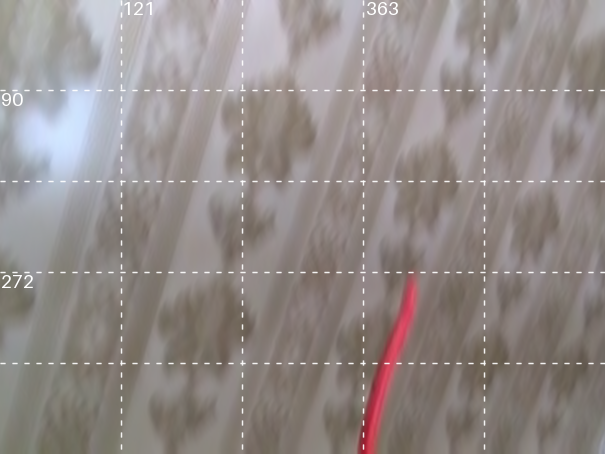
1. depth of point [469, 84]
About 47.9cm
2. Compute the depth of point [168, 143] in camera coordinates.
About 37.6cm
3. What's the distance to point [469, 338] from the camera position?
About 55.5cm
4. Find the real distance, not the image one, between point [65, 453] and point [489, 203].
About 36.2cm
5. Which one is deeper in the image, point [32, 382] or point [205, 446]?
Point [205, 446]
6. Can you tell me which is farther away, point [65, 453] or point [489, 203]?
Point [489, 203]
